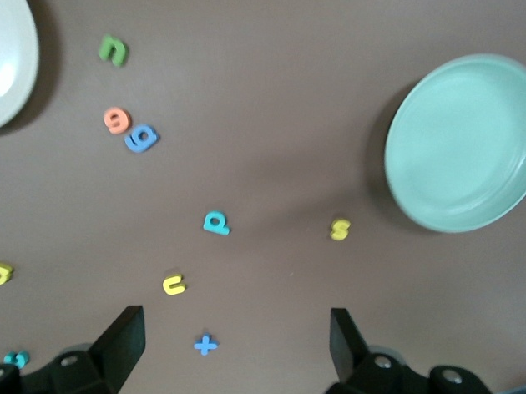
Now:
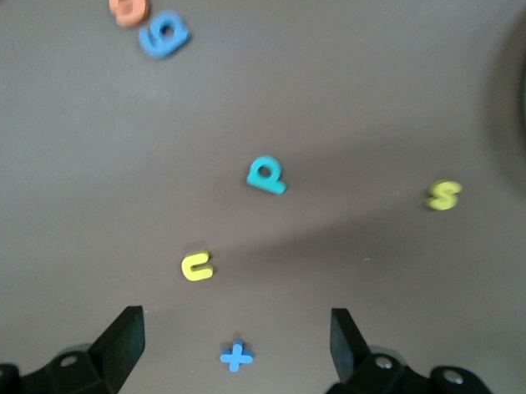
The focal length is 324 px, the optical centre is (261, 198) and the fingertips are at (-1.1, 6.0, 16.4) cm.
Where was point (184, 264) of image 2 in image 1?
[164, 284]
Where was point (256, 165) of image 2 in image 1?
[209, 217]
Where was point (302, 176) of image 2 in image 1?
[240, 222]
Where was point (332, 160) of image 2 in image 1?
[260, 211]
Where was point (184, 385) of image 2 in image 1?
[169, 366]
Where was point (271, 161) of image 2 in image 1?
[218, 214]
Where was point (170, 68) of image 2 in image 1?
[147, 158]
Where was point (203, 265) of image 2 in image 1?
[178, 284]
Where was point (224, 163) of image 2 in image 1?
[187, 216]
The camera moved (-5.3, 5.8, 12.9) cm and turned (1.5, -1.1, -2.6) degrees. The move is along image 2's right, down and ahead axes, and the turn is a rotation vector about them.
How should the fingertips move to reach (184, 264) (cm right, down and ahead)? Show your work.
Match in image 1: (164, 284)
Lens distortion: small, but the point shifts too little to triangulate reliably
Depth by eye: about 27.4 cm
Right of the camera = (x - centre x) * depth / focal length = (184 - 261) * 27.4 / 324 = -6.5 cm
Down from the camera = (y - centre y) * depth / focal length = (264 - 198) * 27.4 / 324 = 5.6 cm
From the fingertips = (right, down, depth) - fingertips = (-6.5, 5.6, 27.4) - (-1.1, 6.0, 16.4) = (-5.4, -0.4, 11.0) cm
Between the fingers? no
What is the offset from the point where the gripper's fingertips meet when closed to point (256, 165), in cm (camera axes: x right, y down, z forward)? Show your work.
Match in image 1: (209, 217)
Lens distortion: small
Without the rotation = (209, 217) rotated by (-1.5, 1.1, 2.6) degrees = (214, 223)
Shift in y = 223 - 165 = 58 px
Pixels from centre = 223 - 198 = 25 px
Depth = (focal length * move down - pixels from centre * move ahead) / shift = (324 * 5.8 - 25 * 12.9) / 58 = (1879.2 - 322.5) / 58 = 1556.7 / 58 = 26.8 cm
Right of the camera = (x - centre x) * depth / focal length = (256 - 261) * 26.8 / 324 = -0.4 cm
Down from the camera = (y - centre y) * depth / focal length = (165 - 198) * 26.8 / 324 = -2.7 cm
From the fingertips = (right, down, depth) - fingertips = (-0.4, -2.7, 26.8) - (-1.1, 6.0, 16.4) = (0.7, -8.7, 10.4) cm
Between the fingers? no
